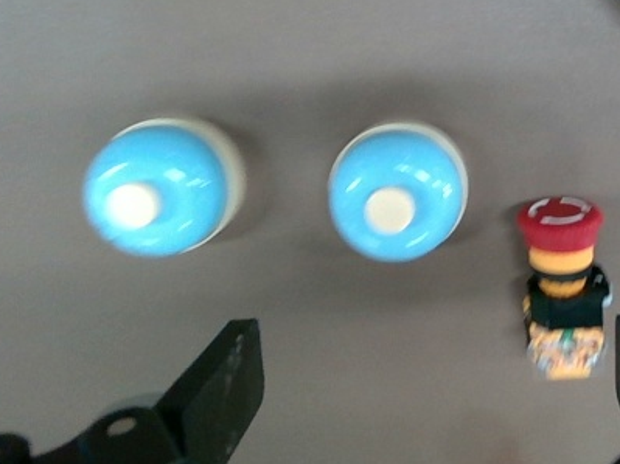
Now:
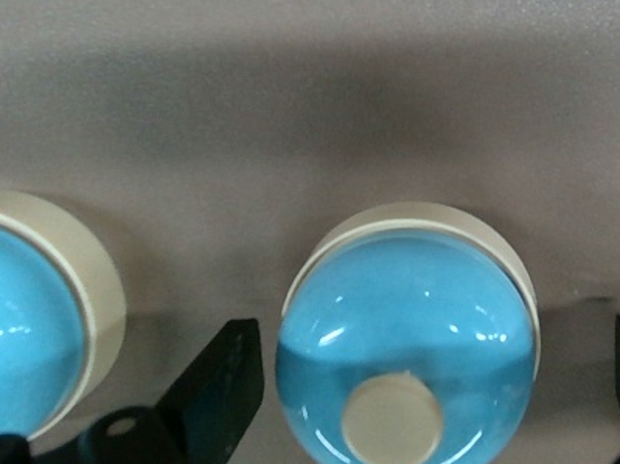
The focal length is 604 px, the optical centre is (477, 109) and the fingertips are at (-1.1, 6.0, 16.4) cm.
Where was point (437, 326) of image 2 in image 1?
[412, 173]
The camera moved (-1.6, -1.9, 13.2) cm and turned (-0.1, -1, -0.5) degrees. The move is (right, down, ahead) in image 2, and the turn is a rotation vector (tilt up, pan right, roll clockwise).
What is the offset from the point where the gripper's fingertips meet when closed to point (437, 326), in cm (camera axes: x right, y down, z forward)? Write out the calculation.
Match in image 1: (412, 173)
Lens distortion: small
With the camera's turn undone = (412, 173) rotated by (0.1, 1, 0.5) degrees = (422, 171)
Disparity in y = 171 - 326 = -155 px
Pixels from centre = 171 - 109 = 62 px
Depth = (focal length × move down - pixels from centre × move ahead) / disparity = (604 × (-1.9) - 62 × 13.2) / (-155) = (-1147.6 - 818.4) / (-155) = -1966 / (-155) = 12.7 cm
Right of the camera = (x - centre x) × depth / focal length = (437 - 477) × 12.7 / 604 = -0.8 cm
Down from the camera = (y - centre y) × depth / focal length = (326 - 109) × 12.7 / 604 = 4.6 cm
From the fingertips = (right, down, depth) - fingertips = (-0.8, 4.6, 12.7) - (-1.1, 6.0, 16.4) = (0.3, -1.4, -3.7) cm
Would the fingertips close on that exact spot? maybe
